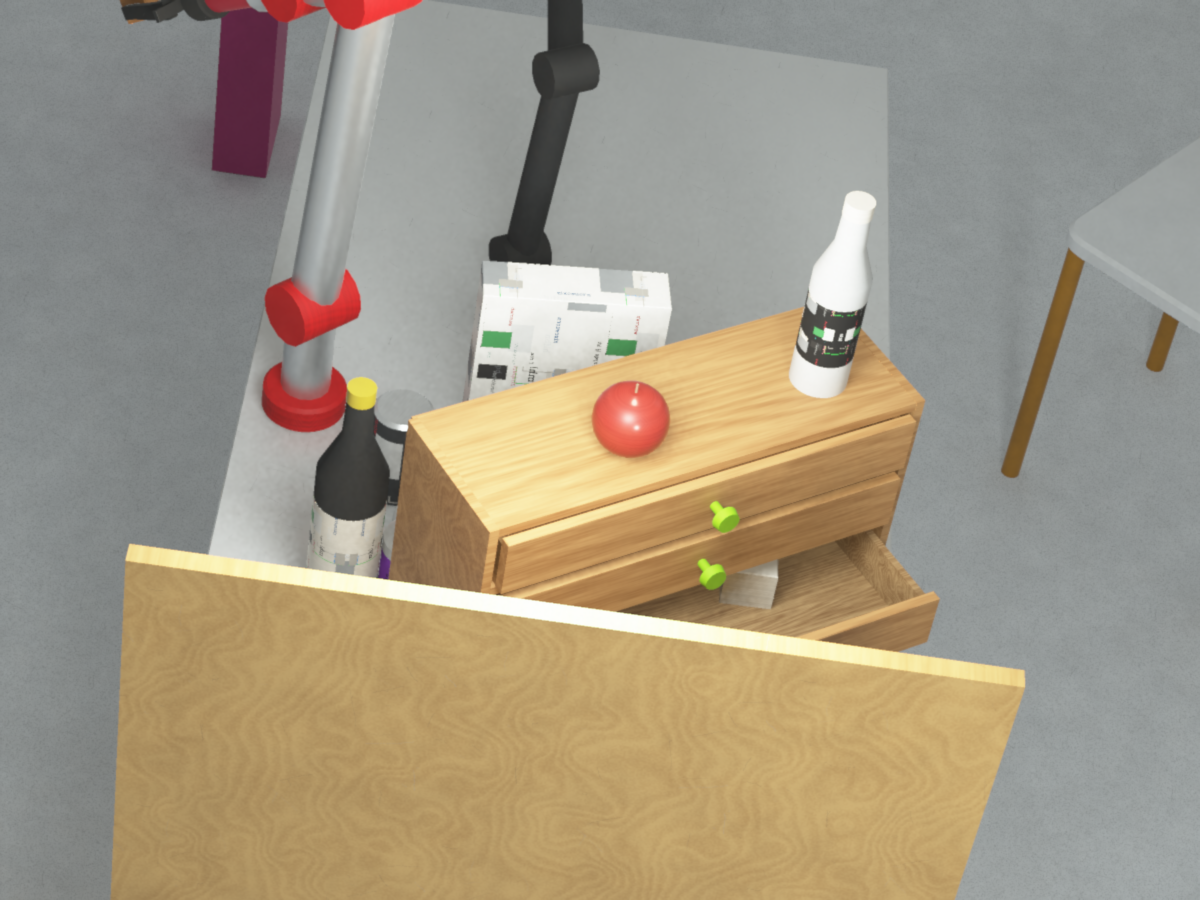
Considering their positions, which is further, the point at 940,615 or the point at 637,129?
the point at 940,615

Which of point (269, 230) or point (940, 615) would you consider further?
point (269, 230)

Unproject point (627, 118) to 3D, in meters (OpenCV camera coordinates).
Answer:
(0.035, -0.427, 4.015)

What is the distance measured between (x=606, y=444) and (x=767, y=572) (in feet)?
0.980

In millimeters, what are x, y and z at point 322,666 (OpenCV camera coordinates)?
(-239, 186, 2680)

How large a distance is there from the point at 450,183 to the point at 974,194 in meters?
1.512

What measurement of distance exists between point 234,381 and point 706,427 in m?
1.606

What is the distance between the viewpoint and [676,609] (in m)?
3.242

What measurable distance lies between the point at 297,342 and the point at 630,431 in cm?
55.3

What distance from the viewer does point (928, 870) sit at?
9.215ft

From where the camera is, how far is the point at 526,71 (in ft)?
13.322

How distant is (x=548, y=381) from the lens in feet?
10.220

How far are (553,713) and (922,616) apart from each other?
2.103 feet

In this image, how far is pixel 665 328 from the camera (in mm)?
3288

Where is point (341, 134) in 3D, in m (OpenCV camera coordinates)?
(-0.267, -0.325, 3.213)

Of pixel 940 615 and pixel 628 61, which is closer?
pixel 628 61

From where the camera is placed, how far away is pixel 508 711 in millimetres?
2703

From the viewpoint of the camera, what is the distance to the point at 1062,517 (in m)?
4.592

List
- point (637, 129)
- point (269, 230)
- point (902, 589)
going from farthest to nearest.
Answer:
point (269, 230), point (637, 129), point (902, 589)

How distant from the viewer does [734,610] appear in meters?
3.252

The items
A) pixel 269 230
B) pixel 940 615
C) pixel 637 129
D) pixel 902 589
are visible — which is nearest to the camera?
pixel 902 589

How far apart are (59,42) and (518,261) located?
5.792 feet

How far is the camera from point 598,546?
302.8 cm
